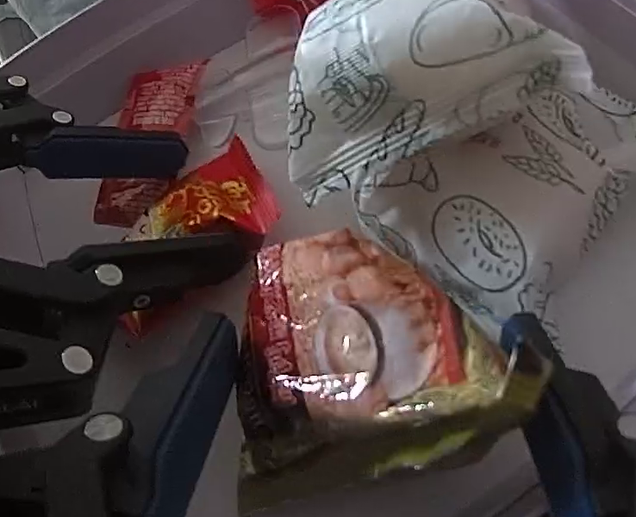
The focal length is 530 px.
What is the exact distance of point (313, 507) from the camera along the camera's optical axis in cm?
14.7

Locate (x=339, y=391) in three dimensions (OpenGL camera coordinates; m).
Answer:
(0.004, -0.026, -0.101)

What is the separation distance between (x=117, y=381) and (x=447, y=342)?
0.127 m

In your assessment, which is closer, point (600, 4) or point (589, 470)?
point (589, 470)

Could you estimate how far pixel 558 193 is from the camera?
0.127 m

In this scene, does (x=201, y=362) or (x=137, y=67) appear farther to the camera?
(x=137, y=67)

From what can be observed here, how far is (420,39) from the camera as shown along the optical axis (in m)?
0.105

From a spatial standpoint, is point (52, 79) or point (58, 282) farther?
point (52, 79)

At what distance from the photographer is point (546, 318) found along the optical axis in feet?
0.506

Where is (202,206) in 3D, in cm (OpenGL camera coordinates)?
(-3.8, 1.6, -16.9)

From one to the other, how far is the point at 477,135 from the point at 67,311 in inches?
4.46

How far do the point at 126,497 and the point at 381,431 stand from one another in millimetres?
47

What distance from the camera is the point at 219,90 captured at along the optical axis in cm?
20.5

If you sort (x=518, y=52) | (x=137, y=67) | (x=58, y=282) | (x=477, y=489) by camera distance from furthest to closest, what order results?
(x=137, y=67)
(x=477, y=489)
(x=58, y=282)
(x=518, y=52)

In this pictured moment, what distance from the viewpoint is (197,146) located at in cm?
20.3

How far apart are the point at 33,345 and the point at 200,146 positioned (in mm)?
120

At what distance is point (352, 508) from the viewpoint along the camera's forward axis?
5.71 inches

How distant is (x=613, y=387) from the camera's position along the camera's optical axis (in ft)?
0.461

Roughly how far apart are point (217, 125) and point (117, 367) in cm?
10.1

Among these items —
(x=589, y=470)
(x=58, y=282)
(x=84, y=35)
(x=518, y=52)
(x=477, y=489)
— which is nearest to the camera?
(x=589, y=470)

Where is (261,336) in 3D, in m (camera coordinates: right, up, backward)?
(-0.012, -0.017, -0.114)

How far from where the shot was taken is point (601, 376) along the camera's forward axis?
143 millimetres

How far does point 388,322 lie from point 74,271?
7.9 centimetres
